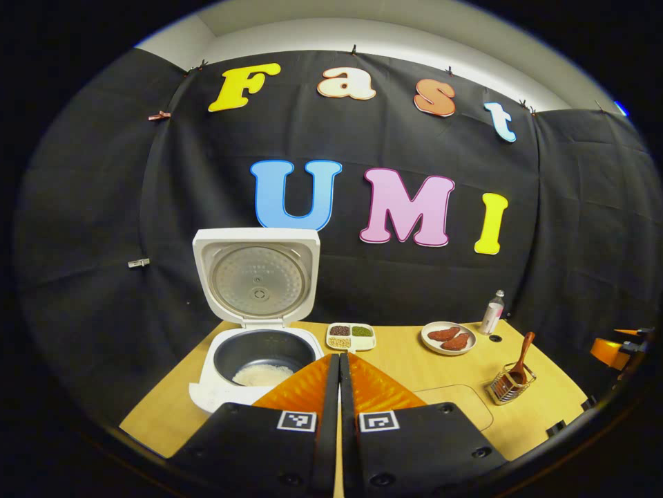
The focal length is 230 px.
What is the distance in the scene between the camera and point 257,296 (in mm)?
441

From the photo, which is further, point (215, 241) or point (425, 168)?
point (425, 168)

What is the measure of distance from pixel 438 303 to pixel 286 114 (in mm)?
1032

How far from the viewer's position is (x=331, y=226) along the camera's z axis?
75.6 cm

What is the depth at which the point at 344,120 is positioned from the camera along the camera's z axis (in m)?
0.67

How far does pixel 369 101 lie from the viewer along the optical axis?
25.24 inches

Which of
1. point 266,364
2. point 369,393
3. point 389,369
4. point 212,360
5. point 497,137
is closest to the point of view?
point 369,393

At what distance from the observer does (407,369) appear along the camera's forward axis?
491 millimetres

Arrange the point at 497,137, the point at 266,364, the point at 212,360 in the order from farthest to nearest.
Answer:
the point at 497,137 → the point at 266,364 → the point at 212,360

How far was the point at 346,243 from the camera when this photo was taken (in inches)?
30.26

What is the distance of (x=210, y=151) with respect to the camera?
69.9 cm

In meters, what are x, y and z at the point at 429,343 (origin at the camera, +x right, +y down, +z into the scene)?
(0.313, 0.341, 0.594)

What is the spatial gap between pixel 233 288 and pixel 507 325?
3.317 ft

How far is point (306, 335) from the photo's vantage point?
0.44 metres

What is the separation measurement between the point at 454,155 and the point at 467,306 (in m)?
0.71

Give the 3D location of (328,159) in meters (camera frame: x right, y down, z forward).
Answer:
(-0.012, -0.351, 0.706)

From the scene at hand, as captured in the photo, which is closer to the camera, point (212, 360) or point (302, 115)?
point (212, 360)

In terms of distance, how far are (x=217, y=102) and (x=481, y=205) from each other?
1.20 metres

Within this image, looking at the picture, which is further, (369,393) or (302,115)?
(302,115)

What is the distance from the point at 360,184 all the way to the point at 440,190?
29.8 centimetres

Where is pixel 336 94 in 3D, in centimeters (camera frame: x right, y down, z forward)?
(1.6, -66.2, 63.8)

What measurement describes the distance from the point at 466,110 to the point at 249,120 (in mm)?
887

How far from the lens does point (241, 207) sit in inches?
29.60
